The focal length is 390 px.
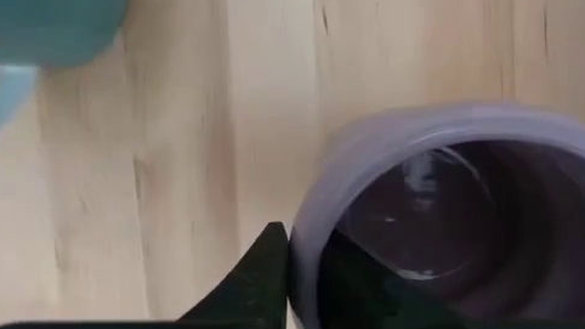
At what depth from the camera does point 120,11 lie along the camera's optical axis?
0.586 feet

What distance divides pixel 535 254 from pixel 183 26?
0.17 meters

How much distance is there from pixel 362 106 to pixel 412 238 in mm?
71

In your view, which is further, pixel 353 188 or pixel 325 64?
pixel 325 64

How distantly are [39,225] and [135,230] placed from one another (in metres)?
0.05

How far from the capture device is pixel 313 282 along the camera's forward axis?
8.8 centimetres

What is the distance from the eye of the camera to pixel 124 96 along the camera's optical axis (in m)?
0.18

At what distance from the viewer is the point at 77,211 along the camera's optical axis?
0.620 ft

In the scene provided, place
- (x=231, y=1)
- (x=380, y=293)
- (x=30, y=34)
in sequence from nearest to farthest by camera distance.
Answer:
1. (x=380, y=293)
2. (x=30, y=34)
3. (x=231, y=1)

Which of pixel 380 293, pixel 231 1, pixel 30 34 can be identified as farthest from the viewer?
pixel 231 1

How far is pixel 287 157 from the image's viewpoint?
0.19 meters

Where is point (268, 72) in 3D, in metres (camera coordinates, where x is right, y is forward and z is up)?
(-0.012, 0.186, 0.044)

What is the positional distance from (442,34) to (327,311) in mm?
149

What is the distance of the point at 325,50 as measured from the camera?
186mm

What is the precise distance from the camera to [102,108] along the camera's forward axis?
18.6cm

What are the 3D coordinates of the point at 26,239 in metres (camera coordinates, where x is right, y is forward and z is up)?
(-0.136, 0.190, -0.039)

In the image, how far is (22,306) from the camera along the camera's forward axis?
192mm

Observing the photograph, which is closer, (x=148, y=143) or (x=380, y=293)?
(x=380, y=293)

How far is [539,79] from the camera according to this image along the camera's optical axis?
0.19m

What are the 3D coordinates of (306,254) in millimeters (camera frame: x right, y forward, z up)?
(3, 87, -20)

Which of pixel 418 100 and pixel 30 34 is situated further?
pixel 418 100

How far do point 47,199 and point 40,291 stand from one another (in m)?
0.05

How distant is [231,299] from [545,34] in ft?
0.64
